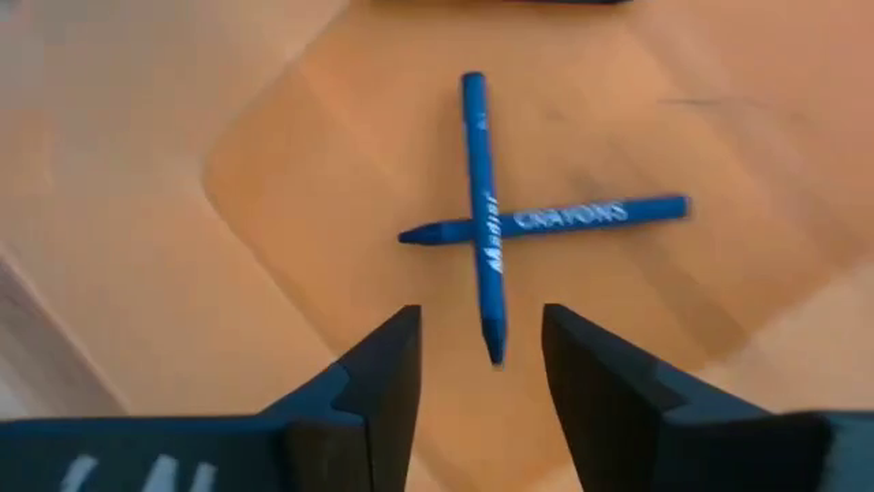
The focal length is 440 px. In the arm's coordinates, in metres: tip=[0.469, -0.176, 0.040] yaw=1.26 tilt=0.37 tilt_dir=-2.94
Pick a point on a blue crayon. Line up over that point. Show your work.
Blue crayon: pixel (620, 212)
Going straight down, the gripper lands at: (495, 309)
Gap right in the image ~ 0.036 m
Gap up in the image ~ 0.027 m
Image right, in the arm's axes = (cos(yaw), sin(yaw)) = (cos(1.26), sin(1.26)) = (0.306, 0.952)
Image up, in the arm's axes = (-sin(yaw), cos(yaw)) = (-0.952, 0.306)
Move = gap right * image right + gap up * image up = 0.036 * (0.306, 0.952) + 0.027 * (-0.952, 0.306) = (-0.015, 0.043) m
Target = tip + move = (0.469, -0.176) + (-0.015, 0.043) = (0.454, -0.133) m
Length of the move = sqrt((-0.015)**2 + 0.043**2) = 0.046 m
Lined up already (within 0.02 m)? 0.046 >= 0.02, so no
